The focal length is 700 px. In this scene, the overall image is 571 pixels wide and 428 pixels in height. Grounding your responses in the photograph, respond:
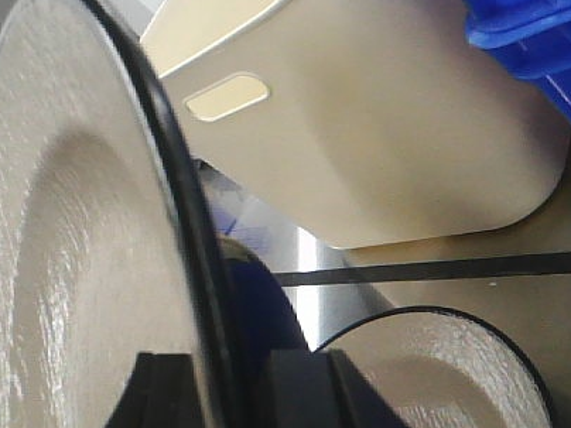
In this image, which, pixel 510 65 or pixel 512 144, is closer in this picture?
pixel 510 65

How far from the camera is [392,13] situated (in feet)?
1.206

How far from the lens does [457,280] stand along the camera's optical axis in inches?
19.42

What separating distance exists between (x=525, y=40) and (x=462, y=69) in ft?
0.214

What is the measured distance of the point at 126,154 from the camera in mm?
168

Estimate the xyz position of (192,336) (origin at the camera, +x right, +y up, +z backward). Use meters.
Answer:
(-0.013, -0.017, -0.096)

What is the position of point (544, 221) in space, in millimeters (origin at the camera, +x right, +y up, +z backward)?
(166, -5, -467)

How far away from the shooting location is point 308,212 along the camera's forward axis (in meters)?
0.574

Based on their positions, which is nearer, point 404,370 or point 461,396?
point 461,396

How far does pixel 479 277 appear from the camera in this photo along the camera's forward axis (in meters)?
0.480

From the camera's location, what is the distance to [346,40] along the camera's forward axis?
0.376m

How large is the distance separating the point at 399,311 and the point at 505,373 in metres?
0.087

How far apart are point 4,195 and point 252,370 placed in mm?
159

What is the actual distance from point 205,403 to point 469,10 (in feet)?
0.921

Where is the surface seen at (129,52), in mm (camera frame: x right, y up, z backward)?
(-25, 26, -110)

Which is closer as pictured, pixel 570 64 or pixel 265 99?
pixel 570 64

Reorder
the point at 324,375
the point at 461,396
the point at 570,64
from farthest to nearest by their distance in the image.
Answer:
the point at 461,396 > the point at 570,64 > the point at 324,375

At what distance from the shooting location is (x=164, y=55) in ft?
1.767

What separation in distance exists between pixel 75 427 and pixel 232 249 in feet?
0.380

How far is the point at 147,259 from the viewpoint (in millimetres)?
177

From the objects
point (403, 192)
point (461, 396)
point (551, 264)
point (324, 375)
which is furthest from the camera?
point (403, 192)

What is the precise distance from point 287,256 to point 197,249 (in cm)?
57.1

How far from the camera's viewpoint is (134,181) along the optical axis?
17.3cm
